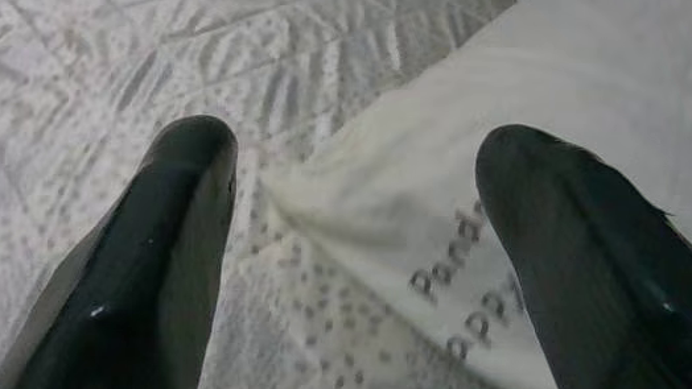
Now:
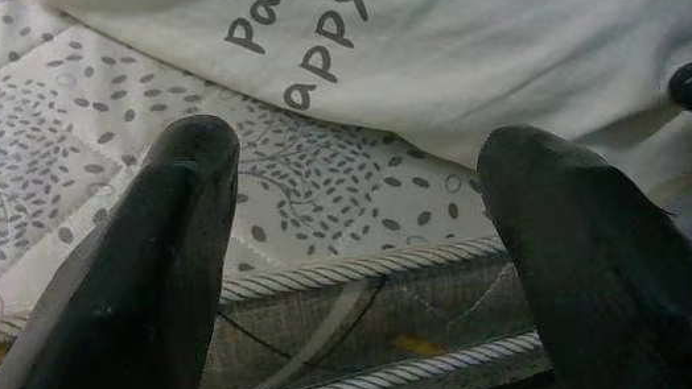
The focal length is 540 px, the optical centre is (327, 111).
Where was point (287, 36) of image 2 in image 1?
[457, 298]
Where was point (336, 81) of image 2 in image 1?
[490, 346]
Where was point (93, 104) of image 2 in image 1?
[305, 308]
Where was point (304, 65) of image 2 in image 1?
[466, 324]
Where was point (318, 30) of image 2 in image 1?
[483, 303]
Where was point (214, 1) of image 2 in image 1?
[406, 254]
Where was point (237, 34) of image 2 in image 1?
[418, 282]
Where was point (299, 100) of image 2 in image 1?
[458, 350]
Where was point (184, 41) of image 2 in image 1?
[377, 272]
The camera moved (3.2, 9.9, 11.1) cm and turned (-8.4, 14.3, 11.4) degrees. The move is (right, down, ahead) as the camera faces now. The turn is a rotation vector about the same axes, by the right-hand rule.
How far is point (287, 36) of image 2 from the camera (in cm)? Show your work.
In image 1: (457, 298)
Lens distortion: small
With the camera's turn undone = (457, 298) rotated by (8.4, -14.3, -11.4) degrees = (343, 194)
Disparity in y = 194 − 36 = 158 px
Pixels from centre = 194 − 111 = 83 px
Depth = (focal length × move down − pixels from centre × move ahead) ÷ disparity = (540 × 9.9 − 83 × 11.1) ÷ 158 = (5346 − 921.3) ÷ 158 = 4424.7 ÷ 158 = 28.0 cm
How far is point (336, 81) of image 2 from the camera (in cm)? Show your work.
In image 1: (490, 346)
Lens distortion: small
With the camera's turn undone = (490, 346) rotated by (8.4, -14.3, -11.4) degrees = (378, 228)
Disparity in y = 228 − 81 = 147 px
Pixels from centre = 228 − 111 = 117 px
Depth = (focal length × move down − pixels from centre × move ahead) ÷ disparity = (540 × 9.9 − 117 × 11.1) ÷ 147 = (5346 − 1298.7) ÷ 147 = 4047.3 ÷ 147 = 27.5 cm
